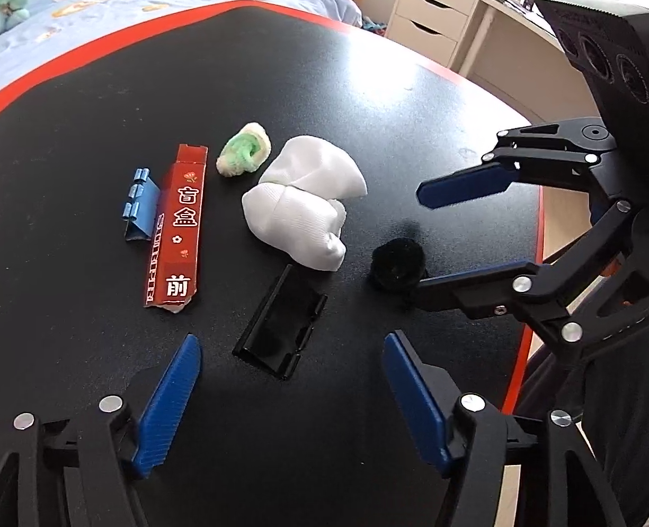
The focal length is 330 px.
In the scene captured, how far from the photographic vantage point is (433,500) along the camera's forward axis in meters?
0.107

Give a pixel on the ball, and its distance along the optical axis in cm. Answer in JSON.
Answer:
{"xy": [394, 261], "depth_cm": 14.9}

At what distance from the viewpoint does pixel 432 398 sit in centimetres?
8.1

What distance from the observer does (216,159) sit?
0.593 ft

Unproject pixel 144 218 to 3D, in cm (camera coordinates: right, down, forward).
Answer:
(-8.5, -2.1, 13.7)

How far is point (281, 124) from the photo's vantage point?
8.33 inches

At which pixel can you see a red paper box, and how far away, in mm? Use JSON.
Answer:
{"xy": [177, 227], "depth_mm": 133}

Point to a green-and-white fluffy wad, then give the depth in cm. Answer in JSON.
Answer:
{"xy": [243, 157], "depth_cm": 16.4}

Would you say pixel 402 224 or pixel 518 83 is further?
pixel 518 83

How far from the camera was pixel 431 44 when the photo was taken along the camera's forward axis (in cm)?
120.2

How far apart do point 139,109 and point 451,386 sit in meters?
0.254

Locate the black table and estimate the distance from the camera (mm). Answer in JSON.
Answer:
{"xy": [23, 194], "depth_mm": 134}

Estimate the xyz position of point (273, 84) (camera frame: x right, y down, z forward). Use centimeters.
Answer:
(-4.0, -15.0, 24.2)

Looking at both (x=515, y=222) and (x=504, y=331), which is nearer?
(x=504, y=331)

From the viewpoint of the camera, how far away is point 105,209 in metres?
0.145

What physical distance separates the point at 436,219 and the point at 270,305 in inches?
4.83

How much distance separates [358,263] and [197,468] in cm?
11.9

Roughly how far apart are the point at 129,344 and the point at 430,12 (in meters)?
1.602

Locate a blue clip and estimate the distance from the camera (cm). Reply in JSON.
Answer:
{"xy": [140, 205], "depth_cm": 13.6}

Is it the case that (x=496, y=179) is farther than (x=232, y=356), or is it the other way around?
(x=496, y=179)

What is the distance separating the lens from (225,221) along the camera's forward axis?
0.519 feet

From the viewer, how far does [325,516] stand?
0.097 metres
